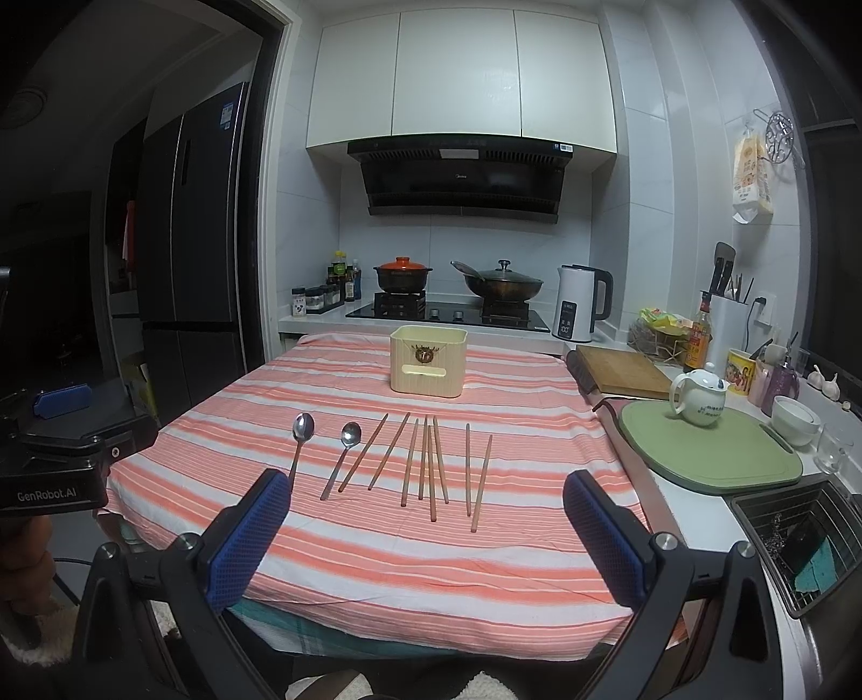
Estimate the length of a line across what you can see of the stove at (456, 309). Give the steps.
Actual size ≈ 69.7 cm
Edges: (372, 303), (539, 316)
Size in pixels = √((539 − 372)² + (316 − 303)²) = 168 px
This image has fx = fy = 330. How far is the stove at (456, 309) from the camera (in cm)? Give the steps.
Distance = focal length × actual size ÷ size in pixels = 330 × 69.7 ÷ 168 = 136.9 cm
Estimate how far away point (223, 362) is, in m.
1.213
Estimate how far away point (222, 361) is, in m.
1.214
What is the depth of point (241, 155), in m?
0.895
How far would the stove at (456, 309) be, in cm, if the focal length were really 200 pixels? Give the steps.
Distance = focal length × actual size ÷ size in pixels = 200 × 69.7 ÷ 168 = 83.0 cm
